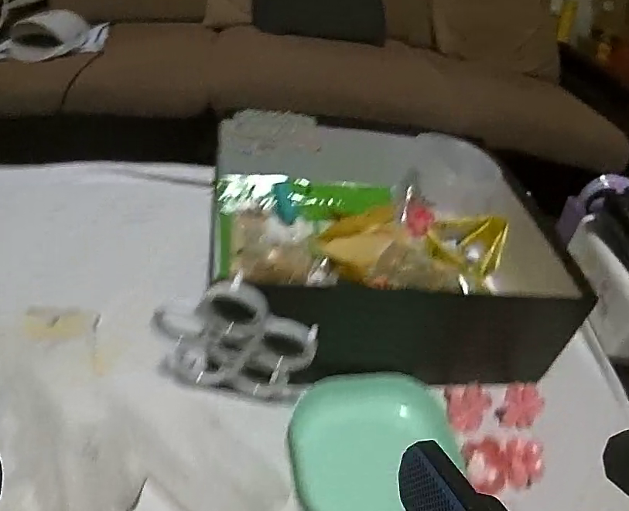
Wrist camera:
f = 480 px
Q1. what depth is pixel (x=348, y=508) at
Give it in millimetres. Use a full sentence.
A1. Pixel (x=348, y=508) lies at roughly 303 mm from the camera.

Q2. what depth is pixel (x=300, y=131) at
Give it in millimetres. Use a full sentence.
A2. Pixel (x=300, y=131) lies at roughly 528 mm from the camera.

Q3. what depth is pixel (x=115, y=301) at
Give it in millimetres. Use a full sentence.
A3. Pixel (x=115, y=301) lies at roughly 410 mm from the camera.

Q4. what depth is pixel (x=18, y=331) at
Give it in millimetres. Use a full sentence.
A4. Pixel (x=18, y=331) lies at roughly 341 mm from the camera.

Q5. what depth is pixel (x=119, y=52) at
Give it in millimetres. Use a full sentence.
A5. Pixel (x=119, y=52) lies at roughly 995 mm from the camera.

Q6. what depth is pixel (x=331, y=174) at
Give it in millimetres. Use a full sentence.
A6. Pixel (x=331, y=174) lies at roughly 567 mm from the camera.

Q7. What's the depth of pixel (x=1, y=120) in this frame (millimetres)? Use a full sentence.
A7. Pixel (x=1, y=120) has a depth from the camera of 921 mm.

